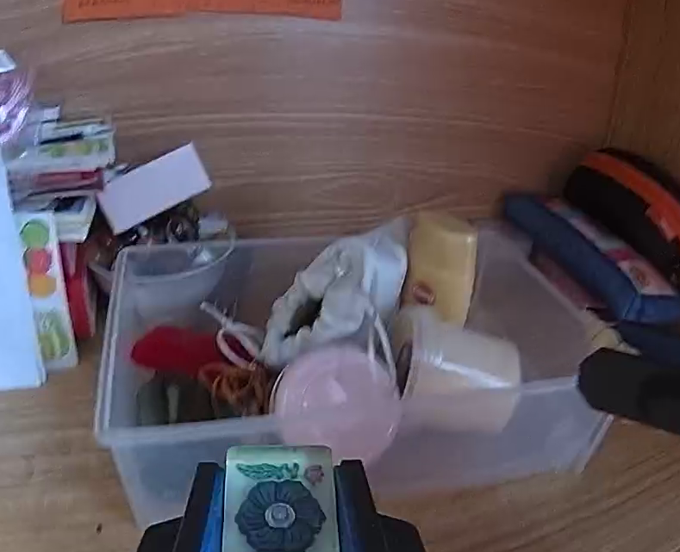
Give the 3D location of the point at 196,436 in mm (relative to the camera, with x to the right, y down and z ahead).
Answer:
(-52, 58, 181)

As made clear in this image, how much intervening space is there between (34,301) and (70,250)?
1.50 inches

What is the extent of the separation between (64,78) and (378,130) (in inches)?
10.06

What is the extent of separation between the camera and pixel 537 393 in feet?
0.738

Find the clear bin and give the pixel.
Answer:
[533, 451]

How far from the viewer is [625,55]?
1.548 feet

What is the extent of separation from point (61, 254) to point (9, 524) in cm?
15.9

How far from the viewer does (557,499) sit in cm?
25.9

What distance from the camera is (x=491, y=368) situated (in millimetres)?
268

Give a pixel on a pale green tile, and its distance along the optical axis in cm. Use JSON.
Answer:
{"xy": [280, 522], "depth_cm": 10.7}

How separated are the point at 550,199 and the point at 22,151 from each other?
17.89 inches

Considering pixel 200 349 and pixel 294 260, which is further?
pixel 294 260

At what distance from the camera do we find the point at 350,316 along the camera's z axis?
272 mm

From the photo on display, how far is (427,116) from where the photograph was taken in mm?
452

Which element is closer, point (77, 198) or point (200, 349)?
point (200, 349)

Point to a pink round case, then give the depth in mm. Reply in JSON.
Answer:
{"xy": [342, 395], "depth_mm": 242}

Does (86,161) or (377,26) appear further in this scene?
(377,26)

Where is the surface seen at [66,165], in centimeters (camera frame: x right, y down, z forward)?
(-14.7, -6.5, 26.1)

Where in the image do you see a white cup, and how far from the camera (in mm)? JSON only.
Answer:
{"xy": [459, 372], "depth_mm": 261}

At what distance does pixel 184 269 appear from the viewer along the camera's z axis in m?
0.323

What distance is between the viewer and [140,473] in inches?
7.37
